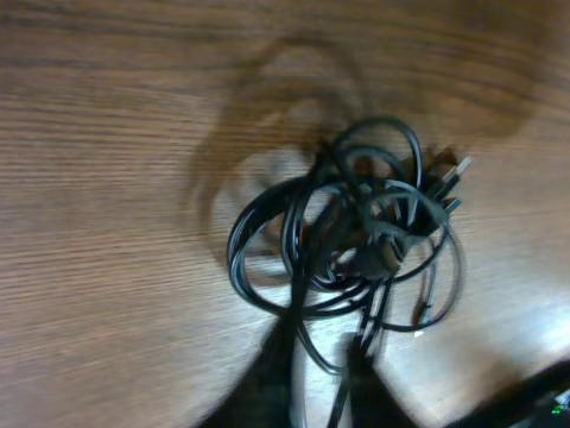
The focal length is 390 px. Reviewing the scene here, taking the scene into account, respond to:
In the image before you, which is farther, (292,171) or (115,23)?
(292,171)

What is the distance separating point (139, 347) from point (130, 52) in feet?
0.386

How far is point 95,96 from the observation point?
12.4cm

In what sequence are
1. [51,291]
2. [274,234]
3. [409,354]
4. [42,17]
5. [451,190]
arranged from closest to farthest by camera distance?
[42,17]
[51,291]
[274,234]
[451,190]
[409,354]

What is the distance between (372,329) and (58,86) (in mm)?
206

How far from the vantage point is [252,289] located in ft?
0.589

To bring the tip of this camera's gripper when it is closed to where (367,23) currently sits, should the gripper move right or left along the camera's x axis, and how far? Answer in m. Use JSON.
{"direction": "right", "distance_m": 0.025}

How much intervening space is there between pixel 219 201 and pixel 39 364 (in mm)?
91

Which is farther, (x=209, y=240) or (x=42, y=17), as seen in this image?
(x=209, y=240)

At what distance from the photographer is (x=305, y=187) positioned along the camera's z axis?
164mm

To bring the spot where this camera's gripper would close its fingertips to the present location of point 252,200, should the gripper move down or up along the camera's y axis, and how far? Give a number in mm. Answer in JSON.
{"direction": "up", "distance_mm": 40}

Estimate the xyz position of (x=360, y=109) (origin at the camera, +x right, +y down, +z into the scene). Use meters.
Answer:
(0.033, -0.046, 0.167)

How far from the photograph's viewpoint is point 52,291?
144mm

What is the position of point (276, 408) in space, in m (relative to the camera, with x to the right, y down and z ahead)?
(-0.001, 0.030, 0.060)

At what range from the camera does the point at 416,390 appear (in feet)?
1.022

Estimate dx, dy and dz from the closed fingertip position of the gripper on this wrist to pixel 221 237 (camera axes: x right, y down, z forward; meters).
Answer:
(-0.035, -0.024, 0.070)

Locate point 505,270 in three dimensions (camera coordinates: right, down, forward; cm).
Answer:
(17.7, 4.5, 29.3)

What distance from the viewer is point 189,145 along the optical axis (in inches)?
5.61

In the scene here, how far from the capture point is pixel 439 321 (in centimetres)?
27.9

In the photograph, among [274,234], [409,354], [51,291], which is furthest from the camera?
[409,354]

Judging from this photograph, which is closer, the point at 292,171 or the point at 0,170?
the point at 0,170

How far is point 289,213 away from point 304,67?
0.192ft

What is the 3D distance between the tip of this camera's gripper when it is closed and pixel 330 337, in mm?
139

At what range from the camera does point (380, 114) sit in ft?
0.567

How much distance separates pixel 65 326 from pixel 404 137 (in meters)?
0.165

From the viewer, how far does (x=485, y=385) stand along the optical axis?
0.382 meters

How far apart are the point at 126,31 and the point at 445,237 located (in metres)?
0.200
